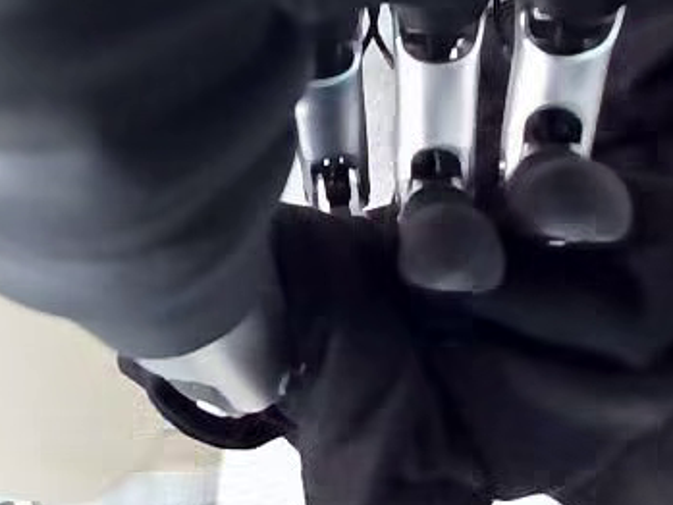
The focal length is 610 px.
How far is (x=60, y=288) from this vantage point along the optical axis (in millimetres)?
74

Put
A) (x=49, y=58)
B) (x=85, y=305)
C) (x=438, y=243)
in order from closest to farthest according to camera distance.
(x=49, y=58)
(x=85, y=305)
(x=438, y=243)

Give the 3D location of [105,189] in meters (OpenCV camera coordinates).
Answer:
(-0.023, -0.006, 0.061)

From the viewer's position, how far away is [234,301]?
8.9cm

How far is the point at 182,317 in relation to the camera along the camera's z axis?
3.26 inches

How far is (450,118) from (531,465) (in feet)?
0.232

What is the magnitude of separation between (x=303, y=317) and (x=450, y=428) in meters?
0.036

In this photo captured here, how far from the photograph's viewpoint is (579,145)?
0.415 ft

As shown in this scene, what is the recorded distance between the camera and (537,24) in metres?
0.113

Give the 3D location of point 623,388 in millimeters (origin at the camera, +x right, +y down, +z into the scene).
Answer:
(54, 26, 116)

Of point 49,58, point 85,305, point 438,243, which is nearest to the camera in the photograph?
point 49,58

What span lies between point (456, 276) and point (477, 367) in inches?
0.82

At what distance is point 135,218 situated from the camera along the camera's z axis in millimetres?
66

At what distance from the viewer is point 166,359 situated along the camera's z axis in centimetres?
9.7

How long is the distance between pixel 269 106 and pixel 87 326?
0.133 ft

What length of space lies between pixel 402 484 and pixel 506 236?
5.2 cm

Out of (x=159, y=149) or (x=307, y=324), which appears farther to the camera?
(x=307, y=324)

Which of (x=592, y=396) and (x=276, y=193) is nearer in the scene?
(x=276, y=193)

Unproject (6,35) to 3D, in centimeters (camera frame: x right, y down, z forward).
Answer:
(-2.6, -1.7, 4.9)

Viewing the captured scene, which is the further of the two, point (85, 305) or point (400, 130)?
point (400, 130)

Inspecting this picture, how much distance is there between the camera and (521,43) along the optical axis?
0.118 metres

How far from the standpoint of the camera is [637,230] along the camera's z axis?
120mm

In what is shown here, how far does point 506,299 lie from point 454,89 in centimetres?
4.2
